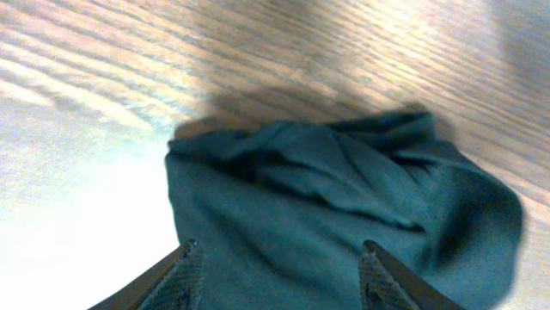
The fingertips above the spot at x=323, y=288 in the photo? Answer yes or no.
yes
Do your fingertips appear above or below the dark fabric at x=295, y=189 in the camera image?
below
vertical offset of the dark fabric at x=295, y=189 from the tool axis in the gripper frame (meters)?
down 0.031m
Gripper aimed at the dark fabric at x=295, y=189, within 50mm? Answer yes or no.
yes
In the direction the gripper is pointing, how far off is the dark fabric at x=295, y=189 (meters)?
0.087m
